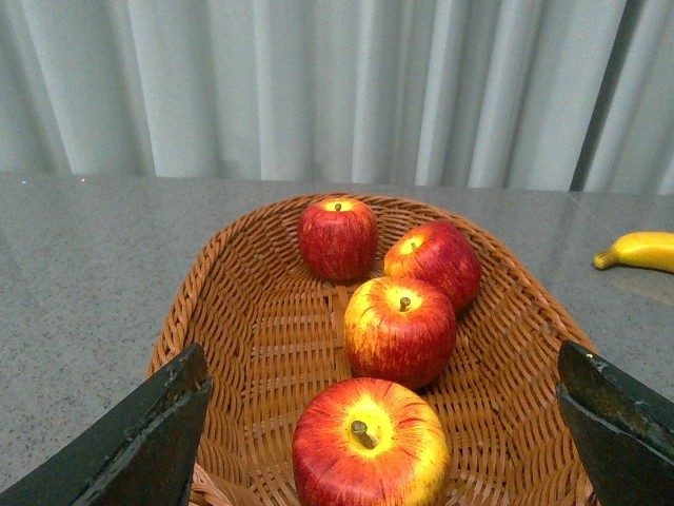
<question>does the camera sit more than 500 mm from the surface at (256, 334)
(yes/no)</question>
<answer>No.</answer>
<question>The surface at (488, 387) is how far from the apple basket seen at (264, 337)? Use a full sentence.</question>
<answer>The 3D distance between the apple basket seen at (264, 337) and the surface at (488, 387) comes to 161 mm.</answer>
<question>Which is the more distant of the surface at (399, 138) and the apple basket seen at (264, 337)? Use a full sentence.</question>
<answer>Depth comparison of the surface at (399, 138) and the apple basket seen at (264, 337): the farther is the surface at (399, 138).</answer>
<question>Work out whether the tilted apple seen at (434, 260) or the surface at (218, 194) is the more distant one. Use a full sentence.</question>
<answer>When the tilted apple seen at (434, 260) and the surface at (218, 194) are compared by camera distance, the farther is the surface at (218, 194).</answer>
<question>Guess how far the surface at (401, 58) is from the lens. Use a full sentence.</question>
<answer>From where the picture was taken, the surface at (401, 58) is about 593 mm away.</answer>
<question>the surface at (284, 440) further than 170 mm from cam
(yes/no)</question>
<answer>Yes.</answer>
<question>Report the depth value at the surface at (305, 181). Use a full sentence.</question>
<answer>The distance between the camera and the surface at (305, 181) comes out to 664 mm.</answer>
